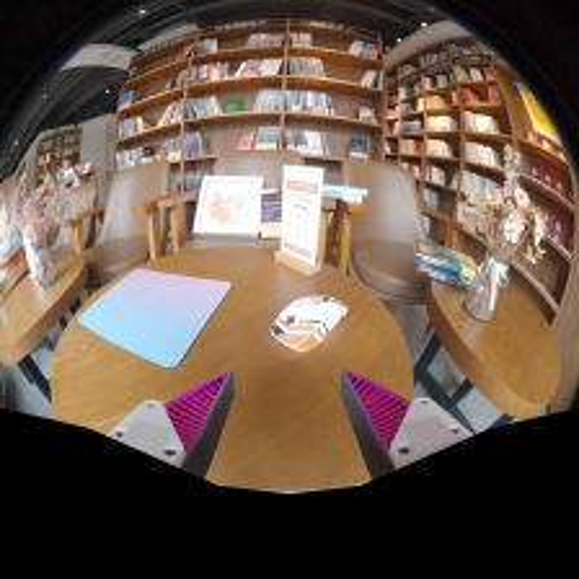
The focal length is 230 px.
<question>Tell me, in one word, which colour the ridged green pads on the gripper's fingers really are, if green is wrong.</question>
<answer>Magenta</answer>
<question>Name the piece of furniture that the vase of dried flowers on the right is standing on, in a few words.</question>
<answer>A wooden side table.</answer>
<question>What's the depth to the round wooden tabletop at pixel (246, 389)? No need to be exact.</question>
<answer>229 millimeters</answer>
<question>quick q: the spot at pixel (257, 438) under 400 millimeters from the cam? (Y/N)</question>
<answer>Y</answer>
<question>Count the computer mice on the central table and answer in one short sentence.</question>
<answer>There is one computer mouse on the central table.</answer>
